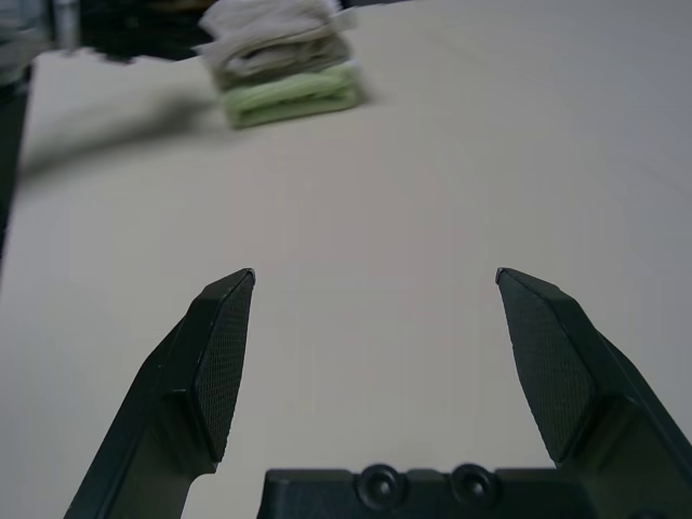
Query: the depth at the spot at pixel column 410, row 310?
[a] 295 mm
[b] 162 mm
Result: a
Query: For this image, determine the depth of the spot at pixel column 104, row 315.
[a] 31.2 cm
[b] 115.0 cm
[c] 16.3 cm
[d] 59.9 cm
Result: a
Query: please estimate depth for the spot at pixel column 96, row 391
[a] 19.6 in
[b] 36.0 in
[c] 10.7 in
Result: c
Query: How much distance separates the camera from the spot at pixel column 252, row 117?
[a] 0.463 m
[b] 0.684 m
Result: a
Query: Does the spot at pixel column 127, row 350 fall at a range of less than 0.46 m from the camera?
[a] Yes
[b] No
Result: a
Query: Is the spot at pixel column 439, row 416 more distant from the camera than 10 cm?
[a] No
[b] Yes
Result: b
